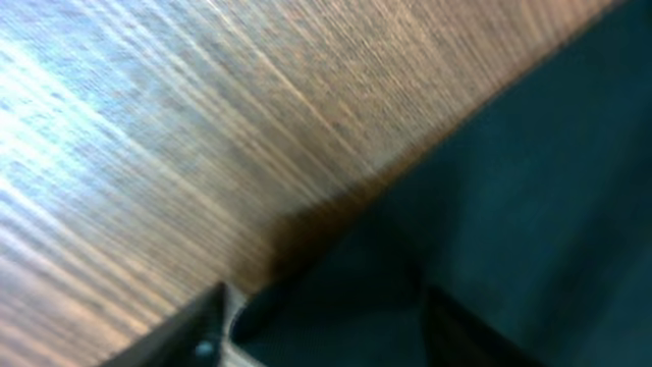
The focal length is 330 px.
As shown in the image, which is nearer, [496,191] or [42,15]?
[42,15]

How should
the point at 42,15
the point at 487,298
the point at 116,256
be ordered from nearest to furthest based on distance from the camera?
the point at 42,15 < the point at 116,256 < the point at 487,298

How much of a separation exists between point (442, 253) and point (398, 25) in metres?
0.064

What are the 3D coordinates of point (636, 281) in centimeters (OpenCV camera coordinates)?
(11.2, 3.5, 11.8)

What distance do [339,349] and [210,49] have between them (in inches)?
3.64

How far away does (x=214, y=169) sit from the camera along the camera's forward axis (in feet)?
0.273

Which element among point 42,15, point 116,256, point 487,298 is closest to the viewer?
point 42,15

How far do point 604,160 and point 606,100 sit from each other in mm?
18

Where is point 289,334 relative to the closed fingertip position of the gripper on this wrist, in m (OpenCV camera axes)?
(-0.010, 0.011, 0.003)

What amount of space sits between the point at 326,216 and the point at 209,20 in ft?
0.182

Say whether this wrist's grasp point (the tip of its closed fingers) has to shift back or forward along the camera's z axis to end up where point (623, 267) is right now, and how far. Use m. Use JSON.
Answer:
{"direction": "forward", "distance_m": 0.019}

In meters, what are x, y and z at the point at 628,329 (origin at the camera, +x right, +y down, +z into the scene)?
(0.118, 0.057, 0.128)

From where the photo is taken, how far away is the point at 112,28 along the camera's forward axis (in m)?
0.069

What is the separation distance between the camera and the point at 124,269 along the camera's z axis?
89 mm

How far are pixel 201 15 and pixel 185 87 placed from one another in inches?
0.62

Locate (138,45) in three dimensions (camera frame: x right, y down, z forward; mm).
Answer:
(-41, -30, 71)

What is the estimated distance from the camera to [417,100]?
85 millimetres

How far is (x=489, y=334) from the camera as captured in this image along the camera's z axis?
2.56 inches

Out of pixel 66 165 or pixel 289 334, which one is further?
pixel 289 334

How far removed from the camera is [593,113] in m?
0.092

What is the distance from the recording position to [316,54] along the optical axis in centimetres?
7.7

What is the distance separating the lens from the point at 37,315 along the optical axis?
90 millimetres

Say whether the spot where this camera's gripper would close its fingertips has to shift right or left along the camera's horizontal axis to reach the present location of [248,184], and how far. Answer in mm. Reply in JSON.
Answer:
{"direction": "left", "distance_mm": 19}

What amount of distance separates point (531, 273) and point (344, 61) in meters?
0.091

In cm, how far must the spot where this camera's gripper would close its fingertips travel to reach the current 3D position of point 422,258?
3.2

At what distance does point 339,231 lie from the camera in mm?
94
